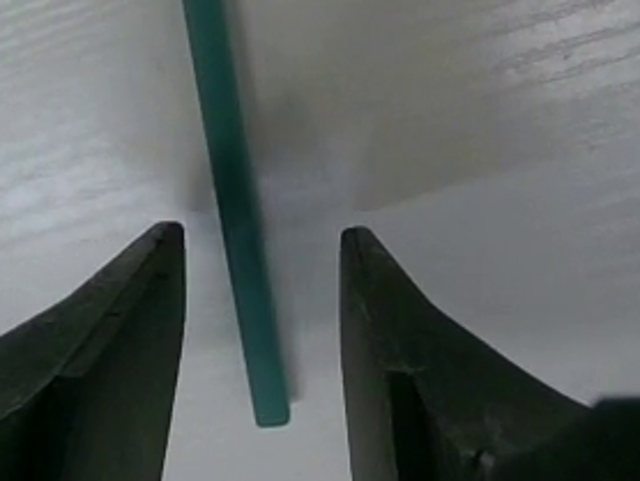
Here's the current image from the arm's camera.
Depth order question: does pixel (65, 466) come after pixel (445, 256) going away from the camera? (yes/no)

No

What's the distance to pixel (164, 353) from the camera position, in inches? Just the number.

5.4

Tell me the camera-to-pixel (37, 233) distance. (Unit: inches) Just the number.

6.3

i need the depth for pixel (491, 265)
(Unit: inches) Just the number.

6.6

